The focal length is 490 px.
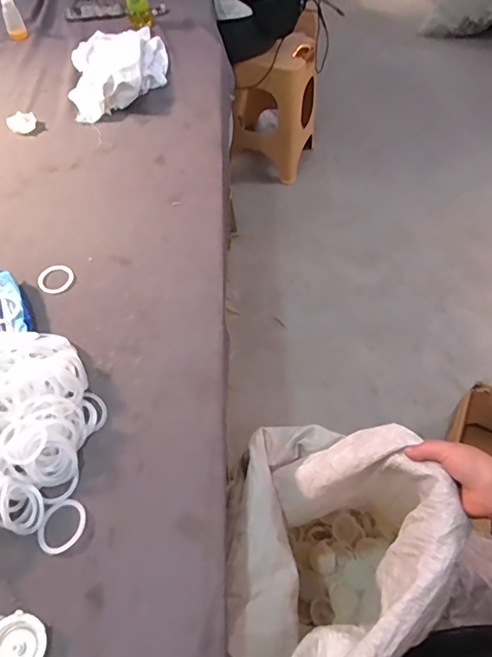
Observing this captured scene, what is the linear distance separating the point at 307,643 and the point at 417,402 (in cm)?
111.5

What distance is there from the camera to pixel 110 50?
4.061 ft

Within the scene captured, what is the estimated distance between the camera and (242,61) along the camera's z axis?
195.5 centimetres

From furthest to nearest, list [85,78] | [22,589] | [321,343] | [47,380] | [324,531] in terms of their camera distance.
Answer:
[321,343] → [85,78] → [324,531] → [47,380] → [22,589]

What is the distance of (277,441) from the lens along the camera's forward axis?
32.45 inches

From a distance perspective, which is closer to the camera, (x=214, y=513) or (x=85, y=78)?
(x=214, y=513)

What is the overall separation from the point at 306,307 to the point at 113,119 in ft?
2.873

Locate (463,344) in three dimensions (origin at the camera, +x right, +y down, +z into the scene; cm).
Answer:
(75.2, 5.5, 168.2)

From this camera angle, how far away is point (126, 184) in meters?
1.009

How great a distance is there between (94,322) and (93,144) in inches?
20.23

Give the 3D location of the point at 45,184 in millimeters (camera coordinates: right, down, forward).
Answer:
(-406, -292, 986)

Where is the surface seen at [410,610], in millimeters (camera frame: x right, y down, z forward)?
(159, 273, 471)

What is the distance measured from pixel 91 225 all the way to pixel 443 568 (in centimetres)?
77.9

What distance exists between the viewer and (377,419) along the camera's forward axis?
1517mm

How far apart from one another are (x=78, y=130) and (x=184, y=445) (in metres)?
0.818

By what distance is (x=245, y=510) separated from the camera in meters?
0.708

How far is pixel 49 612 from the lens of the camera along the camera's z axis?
0.525 meters

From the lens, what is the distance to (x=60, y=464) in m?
0.615

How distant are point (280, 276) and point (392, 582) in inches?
52.82

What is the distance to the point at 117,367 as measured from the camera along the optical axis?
0.713 meters

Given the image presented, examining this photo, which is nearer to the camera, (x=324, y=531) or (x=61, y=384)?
(x=61, y=384)

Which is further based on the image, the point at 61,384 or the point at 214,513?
the point at 61,384

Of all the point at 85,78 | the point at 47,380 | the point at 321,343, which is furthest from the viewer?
the point at 321,343
